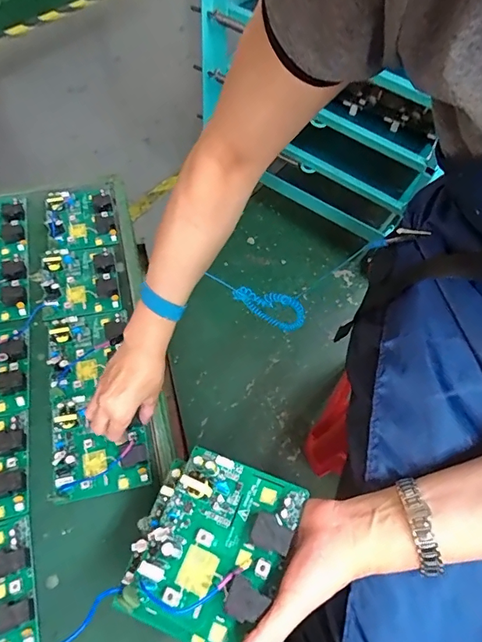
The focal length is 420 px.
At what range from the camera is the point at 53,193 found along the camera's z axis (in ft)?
2.485

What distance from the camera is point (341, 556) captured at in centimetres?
30.9

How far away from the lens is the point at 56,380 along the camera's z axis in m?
0.576

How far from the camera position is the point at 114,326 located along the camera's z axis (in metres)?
0.637

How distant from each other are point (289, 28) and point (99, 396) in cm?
39.5

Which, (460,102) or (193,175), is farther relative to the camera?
(193,175)

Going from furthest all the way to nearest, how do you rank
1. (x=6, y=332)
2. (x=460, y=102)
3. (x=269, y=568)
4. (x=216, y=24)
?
(x=216, y=24) > (x=6, y=332) > (x=269, y=568) > (x=460, y=102)

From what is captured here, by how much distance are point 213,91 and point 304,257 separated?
0.473 meters

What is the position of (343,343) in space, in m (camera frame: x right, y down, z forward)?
(0.253, 0.056, 1.051)

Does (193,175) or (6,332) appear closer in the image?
(193,175)

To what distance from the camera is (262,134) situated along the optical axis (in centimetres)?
33.4

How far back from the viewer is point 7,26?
1.733 meters

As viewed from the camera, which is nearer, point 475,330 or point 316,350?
point 475,330

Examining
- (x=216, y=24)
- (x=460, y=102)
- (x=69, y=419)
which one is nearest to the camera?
(x=460, y=102)

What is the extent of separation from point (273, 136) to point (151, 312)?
22.4cm

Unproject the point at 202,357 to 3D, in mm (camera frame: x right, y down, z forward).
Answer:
(-89, 85, 994)

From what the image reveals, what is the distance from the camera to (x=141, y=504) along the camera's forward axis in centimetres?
51.8

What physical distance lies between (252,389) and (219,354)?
115 millimetres

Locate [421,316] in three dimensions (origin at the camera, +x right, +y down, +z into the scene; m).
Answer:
(0.158, -0.004, 0.370)

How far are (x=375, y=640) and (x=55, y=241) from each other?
2.244 feet

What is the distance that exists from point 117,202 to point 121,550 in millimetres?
562

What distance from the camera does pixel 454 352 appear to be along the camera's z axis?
362 mm

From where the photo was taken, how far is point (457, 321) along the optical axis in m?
0.359
